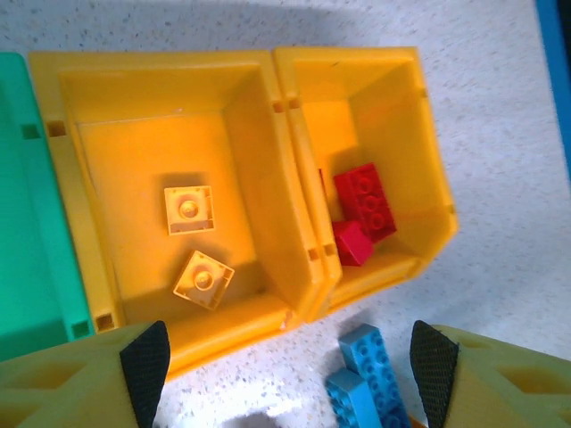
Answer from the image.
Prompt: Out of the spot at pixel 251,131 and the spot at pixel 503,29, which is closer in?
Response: The spot at pixel 251,131

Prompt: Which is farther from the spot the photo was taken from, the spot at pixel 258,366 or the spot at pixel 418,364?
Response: The spot at pixel 258,366

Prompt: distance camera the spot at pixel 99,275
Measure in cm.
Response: 15.5 cm

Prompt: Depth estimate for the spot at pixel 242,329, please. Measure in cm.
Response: 21.6 cm

